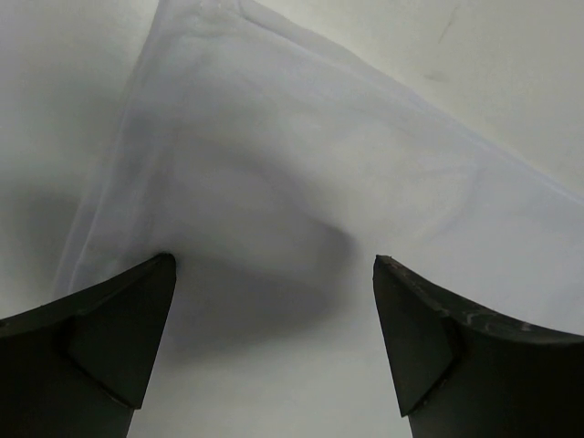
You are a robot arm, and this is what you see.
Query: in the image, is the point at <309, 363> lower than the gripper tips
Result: Yes
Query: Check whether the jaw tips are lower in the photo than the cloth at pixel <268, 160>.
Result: Yes
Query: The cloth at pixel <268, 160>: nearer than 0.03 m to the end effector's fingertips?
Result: No
